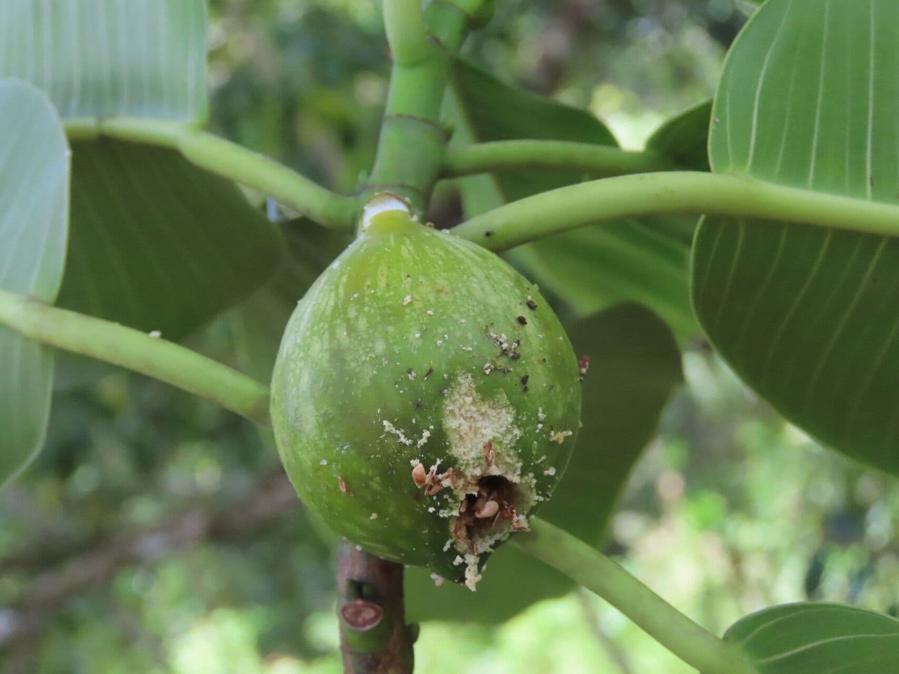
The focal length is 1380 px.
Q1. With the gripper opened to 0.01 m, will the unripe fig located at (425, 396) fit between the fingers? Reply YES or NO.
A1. NO

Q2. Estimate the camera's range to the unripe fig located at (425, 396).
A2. about 14.3 cm

